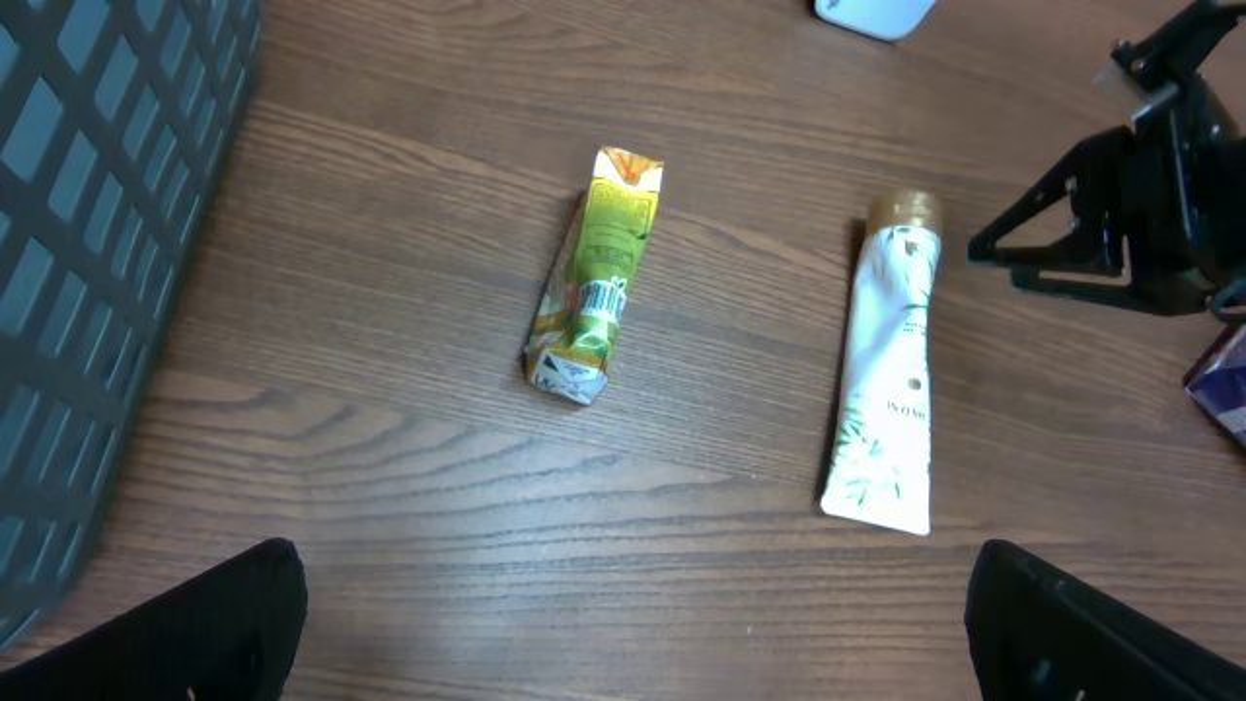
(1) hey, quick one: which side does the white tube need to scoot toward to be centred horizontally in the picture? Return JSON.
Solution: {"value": "left"}
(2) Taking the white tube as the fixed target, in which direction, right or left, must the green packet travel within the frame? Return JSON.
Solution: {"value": "right"}
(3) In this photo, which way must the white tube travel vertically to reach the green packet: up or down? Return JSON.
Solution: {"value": "up"}
